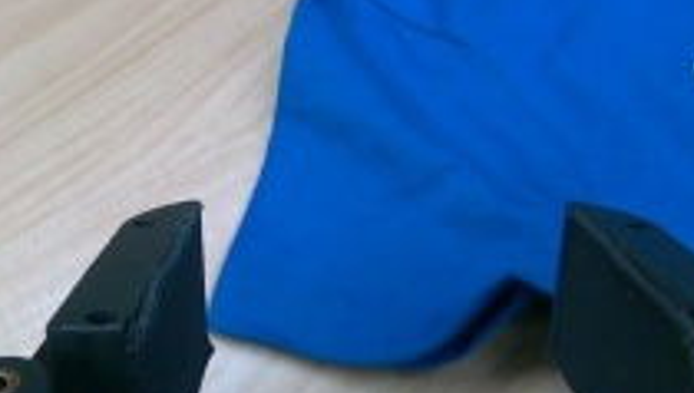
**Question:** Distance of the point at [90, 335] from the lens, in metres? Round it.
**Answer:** 0.07 m

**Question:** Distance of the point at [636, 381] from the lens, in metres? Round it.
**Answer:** 0.09 m

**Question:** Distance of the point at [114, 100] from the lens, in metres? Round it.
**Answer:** 0.22 m

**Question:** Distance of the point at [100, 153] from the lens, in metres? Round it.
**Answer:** 0.21 m

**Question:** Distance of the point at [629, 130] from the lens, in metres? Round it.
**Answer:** 0.20 m

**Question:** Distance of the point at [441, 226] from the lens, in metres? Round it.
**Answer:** 0.19 m

